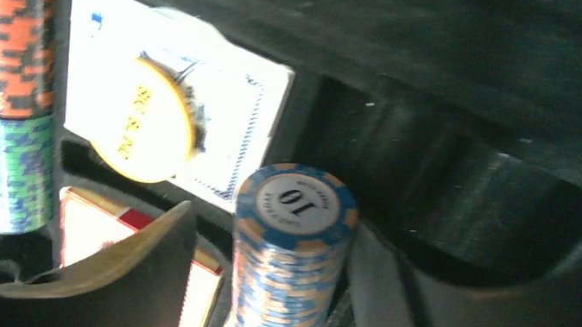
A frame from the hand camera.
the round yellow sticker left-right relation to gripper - left
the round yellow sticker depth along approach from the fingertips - 0.013 metres
